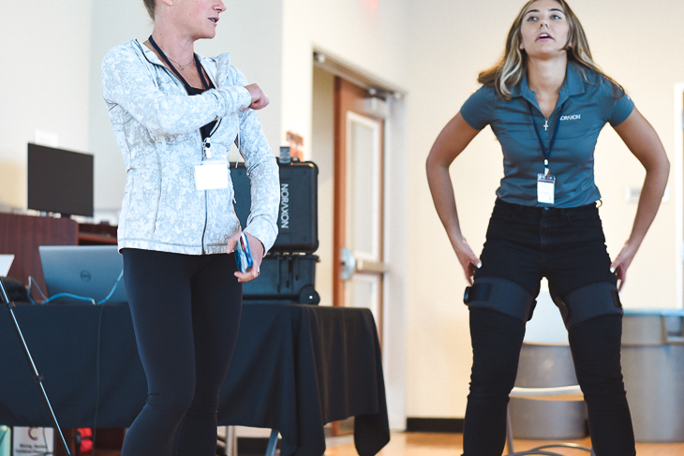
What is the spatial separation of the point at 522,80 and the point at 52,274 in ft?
5.15

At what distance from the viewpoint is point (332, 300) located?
5.76 m

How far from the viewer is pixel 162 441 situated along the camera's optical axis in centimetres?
184

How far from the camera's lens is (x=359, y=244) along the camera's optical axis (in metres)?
6.17

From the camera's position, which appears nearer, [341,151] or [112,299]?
[112,299]

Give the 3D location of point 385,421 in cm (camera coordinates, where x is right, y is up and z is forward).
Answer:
(15, -65, 330)

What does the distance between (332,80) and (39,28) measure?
204cm

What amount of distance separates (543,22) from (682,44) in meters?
4.08

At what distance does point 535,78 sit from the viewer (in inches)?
103

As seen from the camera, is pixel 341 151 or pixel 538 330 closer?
pixel 538 330

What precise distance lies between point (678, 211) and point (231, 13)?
9.91 feet

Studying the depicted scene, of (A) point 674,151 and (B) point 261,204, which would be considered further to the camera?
(A) point 674,151

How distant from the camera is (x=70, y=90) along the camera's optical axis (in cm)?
531

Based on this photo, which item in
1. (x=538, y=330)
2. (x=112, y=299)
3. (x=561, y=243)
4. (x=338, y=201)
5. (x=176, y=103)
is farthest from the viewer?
(x=338, y=201)

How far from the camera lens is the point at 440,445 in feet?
18.0

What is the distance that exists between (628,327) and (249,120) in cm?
417

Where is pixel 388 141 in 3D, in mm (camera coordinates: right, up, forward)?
(304, 564, 6487)

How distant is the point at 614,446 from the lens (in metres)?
2.54

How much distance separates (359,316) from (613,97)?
3.84 feet

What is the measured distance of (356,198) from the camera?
6222 millimetres

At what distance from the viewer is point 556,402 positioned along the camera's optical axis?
5883 mm

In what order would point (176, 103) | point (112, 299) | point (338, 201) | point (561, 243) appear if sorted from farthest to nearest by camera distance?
1. point (338, 201)
2. point (112, 299)
3. point (561, 243)
4. point (176, 103)

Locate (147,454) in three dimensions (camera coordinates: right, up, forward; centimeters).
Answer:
(-36, -42, 184)
